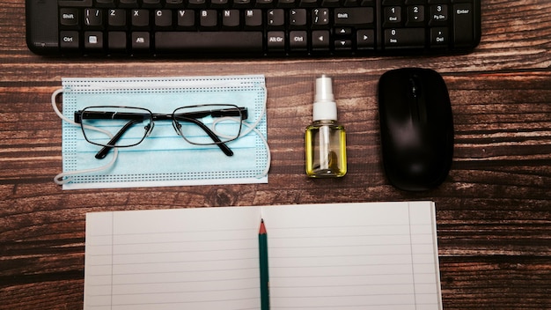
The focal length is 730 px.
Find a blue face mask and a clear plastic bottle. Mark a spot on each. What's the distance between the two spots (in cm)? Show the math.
Blue face mask: at (163, 136), depth: about 62.8 cm
Clear plastic bottle: at (325, 135), depth: about 62.3 cm
Difference in the image plane: about 13.8 cm
Depth difference = 62.8 - 62.3 = 0.5 cm
Total distance = sqrt(difference in the image plane^2 + depth difference^2) = sqrt(13.8^2 + 0.5^2) = 13.8 cm
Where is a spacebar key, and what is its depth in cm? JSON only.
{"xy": [209, 42], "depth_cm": 61.4}
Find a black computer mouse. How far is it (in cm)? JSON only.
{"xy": [415, 128], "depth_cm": 59.8}
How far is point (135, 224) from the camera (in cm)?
61.4
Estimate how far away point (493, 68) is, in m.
0.637
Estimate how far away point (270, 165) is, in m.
0.631
